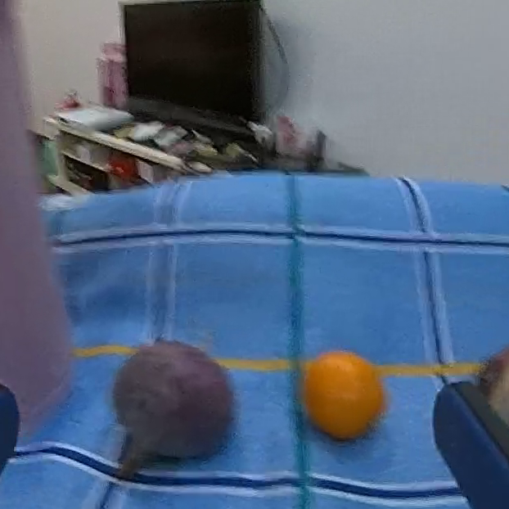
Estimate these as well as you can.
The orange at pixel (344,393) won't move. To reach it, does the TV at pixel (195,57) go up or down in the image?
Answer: down
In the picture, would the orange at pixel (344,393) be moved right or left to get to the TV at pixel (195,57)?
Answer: left
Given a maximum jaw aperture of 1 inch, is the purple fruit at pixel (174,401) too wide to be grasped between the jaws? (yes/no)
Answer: yes
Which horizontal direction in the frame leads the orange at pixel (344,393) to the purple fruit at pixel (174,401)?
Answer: left
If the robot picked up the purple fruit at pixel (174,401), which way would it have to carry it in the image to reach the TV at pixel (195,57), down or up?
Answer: up
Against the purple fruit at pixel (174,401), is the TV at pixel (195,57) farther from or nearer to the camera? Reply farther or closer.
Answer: farther
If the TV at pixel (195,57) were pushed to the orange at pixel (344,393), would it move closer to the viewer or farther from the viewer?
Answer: closer
